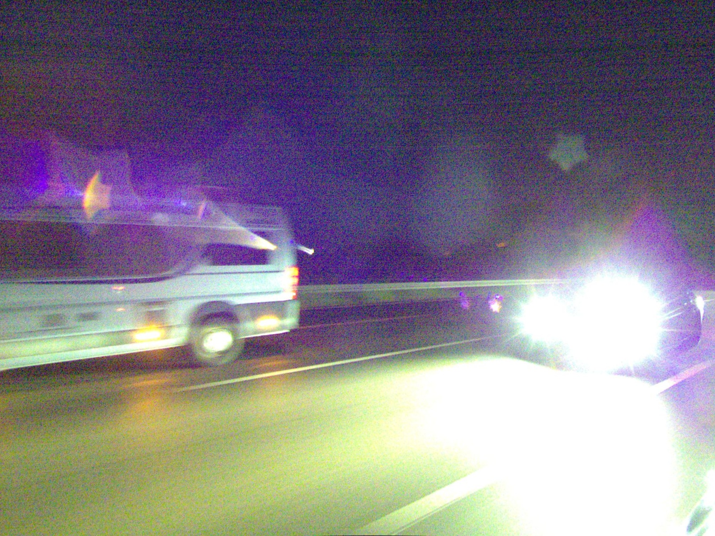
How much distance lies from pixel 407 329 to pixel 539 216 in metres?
35.5

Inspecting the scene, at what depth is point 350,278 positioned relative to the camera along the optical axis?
895 inches

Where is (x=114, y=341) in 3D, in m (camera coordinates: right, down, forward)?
(-3.17, 0.92, 5.93)

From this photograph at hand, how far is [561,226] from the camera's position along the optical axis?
132 feet

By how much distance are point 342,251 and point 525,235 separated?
1700cm

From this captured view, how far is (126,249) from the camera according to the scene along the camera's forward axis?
239 inches

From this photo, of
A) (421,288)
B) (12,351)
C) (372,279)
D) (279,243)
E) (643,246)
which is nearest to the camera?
(12,351)

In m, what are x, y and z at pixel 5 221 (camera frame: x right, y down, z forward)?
(-4.11, -0.52, 5.33)

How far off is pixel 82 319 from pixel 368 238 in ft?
64.8

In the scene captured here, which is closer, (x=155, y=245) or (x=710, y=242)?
(x=155, y=245)

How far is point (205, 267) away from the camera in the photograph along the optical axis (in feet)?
21.9

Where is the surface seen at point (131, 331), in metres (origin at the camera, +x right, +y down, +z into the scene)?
(-3.01, 0.81, 6.03)

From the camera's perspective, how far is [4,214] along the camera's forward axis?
534 centimetres

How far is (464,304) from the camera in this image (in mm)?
17199

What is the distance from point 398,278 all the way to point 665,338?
53.1 ft

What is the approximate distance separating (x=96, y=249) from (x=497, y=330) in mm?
7944

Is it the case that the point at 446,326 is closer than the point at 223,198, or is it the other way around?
the point at 223,198

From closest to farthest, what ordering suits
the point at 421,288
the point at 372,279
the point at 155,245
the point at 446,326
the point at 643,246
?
the point at 155,245 → the point at 446,326 → the point at 421,288 → the point at 372,279 → the point at 643,246

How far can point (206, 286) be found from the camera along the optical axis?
6.66 m

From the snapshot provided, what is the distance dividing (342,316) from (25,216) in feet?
28.5

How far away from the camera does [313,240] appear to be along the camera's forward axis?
25.7 feet

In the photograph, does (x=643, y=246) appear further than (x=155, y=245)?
Yes

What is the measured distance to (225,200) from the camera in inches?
295
